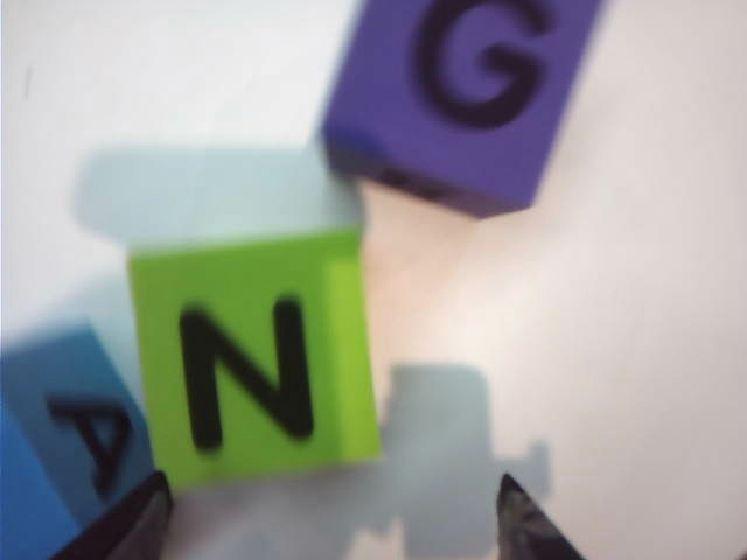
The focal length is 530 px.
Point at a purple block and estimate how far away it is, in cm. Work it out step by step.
Pixel: (449, 98)
Opposite edges: (350, 47), (560, 114)
Apparent size = sqrt((560 - 350)^2 + (114 - 47)^2) = 220 px
Physical size: about 4.7 cm
Distance = focal length * physical size / apparent size = 530 * 4.7 / 220 = 11.3 cm
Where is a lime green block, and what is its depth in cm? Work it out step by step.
Pixel: (237, 282)
Opposite edges: (243, 244), (268, 473)
Apparent size = sqrt((268 - 243)^2 + (473 - 244)^2) = 230 px
Physical size: about 5.0 cm
Distance = focal length * physical size / apparent size = 530 * 5.0 / 230 = 11.5 cm
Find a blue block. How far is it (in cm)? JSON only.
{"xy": [82, 422], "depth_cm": 13.3}
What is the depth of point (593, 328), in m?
0.169
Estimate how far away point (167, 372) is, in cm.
11.4
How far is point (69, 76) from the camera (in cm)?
15.3
